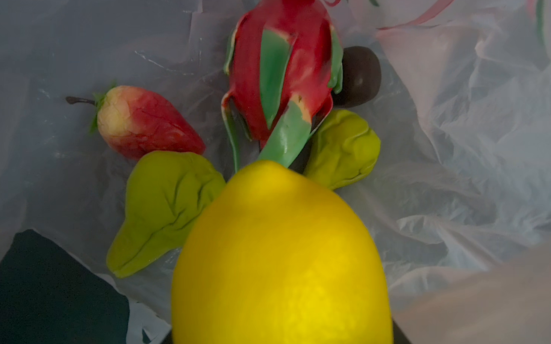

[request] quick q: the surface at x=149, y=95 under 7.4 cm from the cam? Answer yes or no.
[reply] No.
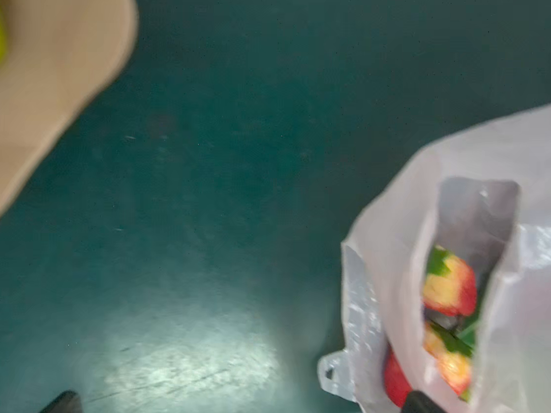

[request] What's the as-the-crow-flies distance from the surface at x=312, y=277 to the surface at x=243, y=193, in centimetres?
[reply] I'd say 8.7 cm.
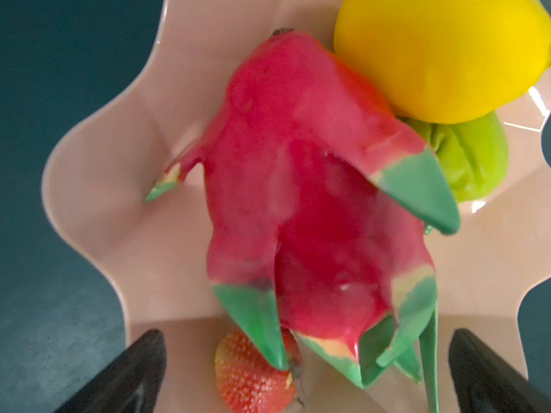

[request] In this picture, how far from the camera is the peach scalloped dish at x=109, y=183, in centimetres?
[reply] Maybe 11.8 cm.
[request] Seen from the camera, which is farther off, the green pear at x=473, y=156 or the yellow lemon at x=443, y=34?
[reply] That would be the green pear.
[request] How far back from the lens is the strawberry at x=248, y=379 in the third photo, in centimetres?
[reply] 12.6 cm.
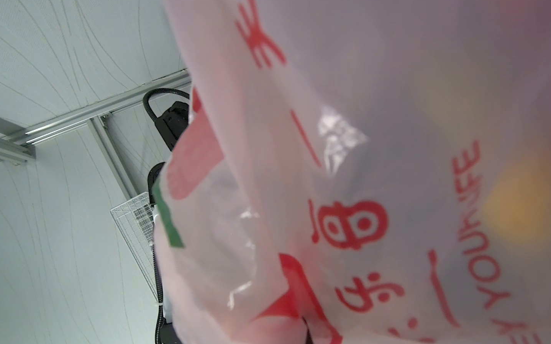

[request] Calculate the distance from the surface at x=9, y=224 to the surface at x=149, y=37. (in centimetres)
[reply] Just about 53.8 cm.
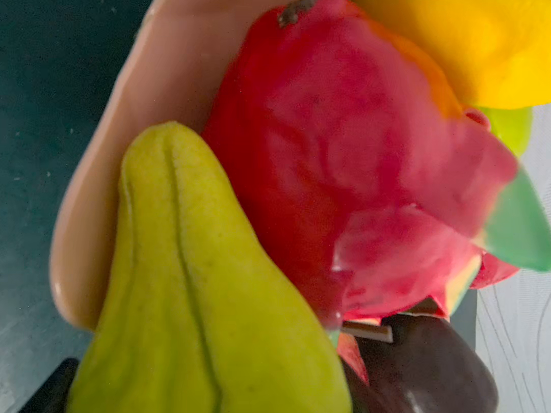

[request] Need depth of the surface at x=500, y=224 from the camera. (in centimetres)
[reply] Maybe 9.6 cm.
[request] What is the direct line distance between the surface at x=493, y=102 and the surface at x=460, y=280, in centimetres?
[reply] ~5.7 cm
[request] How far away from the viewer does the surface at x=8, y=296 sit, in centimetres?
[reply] I'd say 12.0 cm.
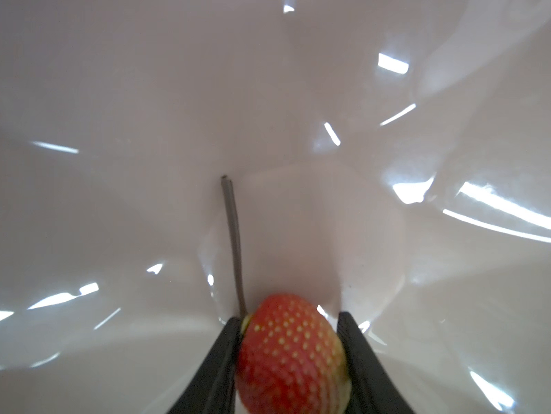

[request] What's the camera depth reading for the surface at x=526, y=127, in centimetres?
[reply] Maybe 6.4 cm.
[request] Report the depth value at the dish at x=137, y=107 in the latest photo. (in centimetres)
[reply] The depth is 6.6 cm.
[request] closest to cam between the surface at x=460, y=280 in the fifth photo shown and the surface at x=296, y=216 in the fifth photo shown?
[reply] The surface at x=296, y=216 in the fifth photo shown, by the look of it.
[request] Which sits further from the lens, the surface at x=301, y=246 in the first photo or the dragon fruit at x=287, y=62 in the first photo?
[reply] The dragon fruit at x=287, y=62 in the first photo is more distant.
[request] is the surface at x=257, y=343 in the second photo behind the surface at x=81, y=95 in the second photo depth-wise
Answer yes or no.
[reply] Yes.
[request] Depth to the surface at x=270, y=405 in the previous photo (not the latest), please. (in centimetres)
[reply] The surface at x=270, y=405 in the previous photo (not the latest) sits about 6.7 cm away.
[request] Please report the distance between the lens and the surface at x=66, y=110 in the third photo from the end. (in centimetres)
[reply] I'd estimate 67.3 cm.
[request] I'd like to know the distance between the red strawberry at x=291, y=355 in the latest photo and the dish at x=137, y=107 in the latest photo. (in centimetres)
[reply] Just about 8.1 cm.
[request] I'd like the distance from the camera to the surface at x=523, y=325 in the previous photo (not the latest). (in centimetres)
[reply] It's 49.7 cm away.
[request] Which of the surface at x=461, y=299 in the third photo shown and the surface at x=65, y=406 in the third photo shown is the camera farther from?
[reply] My answer is the surface at x=461, y=299 in the third photo shown.
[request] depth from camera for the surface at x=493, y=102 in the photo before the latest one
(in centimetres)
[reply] Around 13.3 cm.
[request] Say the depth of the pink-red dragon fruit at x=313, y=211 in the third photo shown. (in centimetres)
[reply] It's roughly 9.3 cm from the lens.
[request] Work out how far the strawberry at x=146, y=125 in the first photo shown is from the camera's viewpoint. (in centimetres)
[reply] The strawberry at x=146, y=125 in the first photo shown sits about 17.1 cm away.
